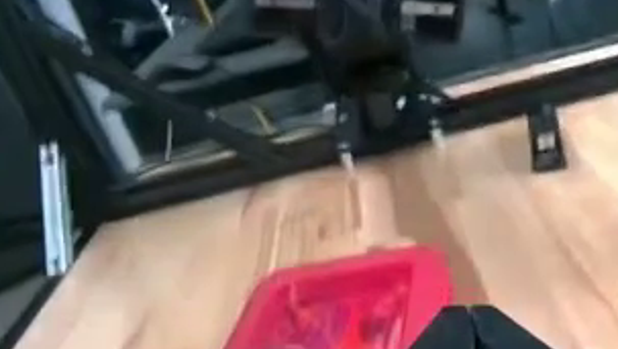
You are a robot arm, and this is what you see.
Question: Compare the depth of point (582,23) and point (366,125). Which is farther?
(A) point (366,125)
(B) point (582,23)
Answer: (B)

Question: Judge whether point (341,333) lies more than 1000 mm away from the camera.
(A) Yes
(B) No
Answer: (B)

Question: please estimate depth for point (453,121)
(A) 761 mm
(B) 1514 mm
Answer: (A)

Question: Determine whether point (156,76) is located at a distance greater than 1900 mm from the camera.
(A) No
(B) Yes
Answer: (A)

